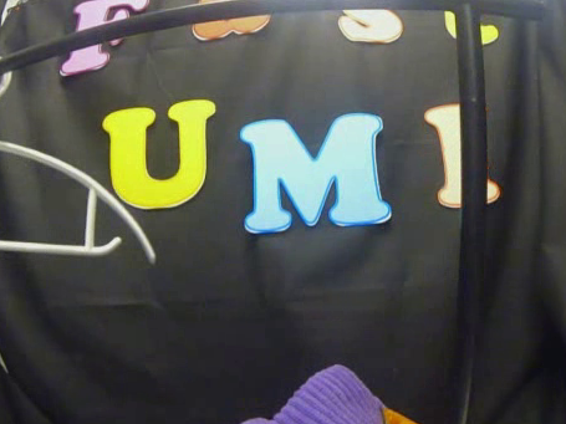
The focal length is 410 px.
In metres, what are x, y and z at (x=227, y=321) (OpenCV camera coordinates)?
(-0.166, 0.344, 1.087)

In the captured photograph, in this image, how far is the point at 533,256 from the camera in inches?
39.87

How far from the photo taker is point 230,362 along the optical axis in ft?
3.530

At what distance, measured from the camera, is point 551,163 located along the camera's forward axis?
0.956m

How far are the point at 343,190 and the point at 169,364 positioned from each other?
0.776m

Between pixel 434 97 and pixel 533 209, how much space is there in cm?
51.2

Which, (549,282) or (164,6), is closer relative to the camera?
(549,282)

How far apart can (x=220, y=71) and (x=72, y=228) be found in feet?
2.321

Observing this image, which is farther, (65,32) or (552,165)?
(65,32)

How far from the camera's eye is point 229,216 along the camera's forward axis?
1133 mm

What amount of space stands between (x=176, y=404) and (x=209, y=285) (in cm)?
45.5

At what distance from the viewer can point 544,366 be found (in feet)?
3.064

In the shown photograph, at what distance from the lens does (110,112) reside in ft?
3.875

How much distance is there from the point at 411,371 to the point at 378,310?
255 mm

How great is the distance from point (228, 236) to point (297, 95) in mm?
522

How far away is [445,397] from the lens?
108.9 cm

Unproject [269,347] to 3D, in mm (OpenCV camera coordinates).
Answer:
(-50, 430, 1077)

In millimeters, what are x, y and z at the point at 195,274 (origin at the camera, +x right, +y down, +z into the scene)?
(-250, 194, 1105)

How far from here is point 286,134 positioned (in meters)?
1.158

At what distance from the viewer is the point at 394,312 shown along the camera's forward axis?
1083 mm

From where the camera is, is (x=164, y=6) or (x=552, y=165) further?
(x=164, y=6)
